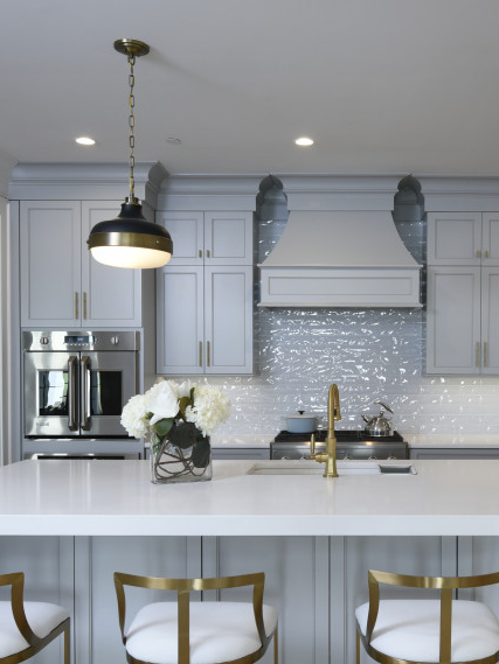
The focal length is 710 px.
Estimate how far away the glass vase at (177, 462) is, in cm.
254.5
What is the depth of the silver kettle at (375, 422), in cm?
480.5
